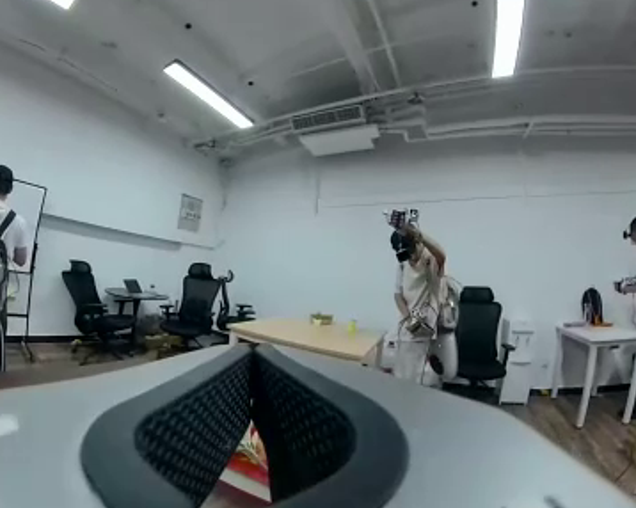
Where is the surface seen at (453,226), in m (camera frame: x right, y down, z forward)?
(1.644, -0.297, 3.179)

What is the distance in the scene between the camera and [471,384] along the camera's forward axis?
2721 millimetres

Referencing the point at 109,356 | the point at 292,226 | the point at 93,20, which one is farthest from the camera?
the point at 292,226

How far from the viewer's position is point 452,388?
2.909 metres

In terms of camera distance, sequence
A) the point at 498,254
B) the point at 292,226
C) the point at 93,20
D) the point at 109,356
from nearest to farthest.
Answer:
the point at 93,20 → the point at 109,356 → the point at 498,254 → the point at 292,226

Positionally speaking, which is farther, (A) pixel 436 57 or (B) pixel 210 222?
(B) pixel 210 222

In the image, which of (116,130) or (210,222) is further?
(210,222)

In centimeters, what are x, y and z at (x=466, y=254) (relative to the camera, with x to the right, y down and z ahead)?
(174.8, 4.1, 310.3)

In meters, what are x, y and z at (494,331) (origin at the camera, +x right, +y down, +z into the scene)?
(1.863, 0.828, 2.680)

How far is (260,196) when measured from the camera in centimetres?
429.1

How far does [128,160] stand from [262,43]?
2.303 meters

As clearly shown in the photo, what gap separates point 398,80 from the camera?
2861mm

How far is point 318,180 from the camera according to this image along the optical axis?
12.874 feet

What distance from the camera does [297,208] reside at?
4017 millimetres

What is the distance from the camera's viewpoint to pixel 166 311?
300.8 centimetres

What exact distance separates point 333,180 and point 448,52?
2211 millimetres

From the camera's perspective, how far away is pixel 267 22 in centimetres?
204.6

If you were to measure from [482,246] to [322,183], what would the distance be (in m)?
2.251

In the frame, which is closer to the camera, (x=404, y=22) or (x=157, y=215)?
(x=404, y=22)

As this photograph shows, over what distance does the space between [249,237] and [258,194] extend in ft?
2.423

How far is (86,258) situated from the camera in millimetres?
2491

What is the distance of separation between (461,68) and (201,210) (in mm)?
4303

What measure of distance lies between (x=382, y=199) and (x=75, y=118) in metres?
4.046
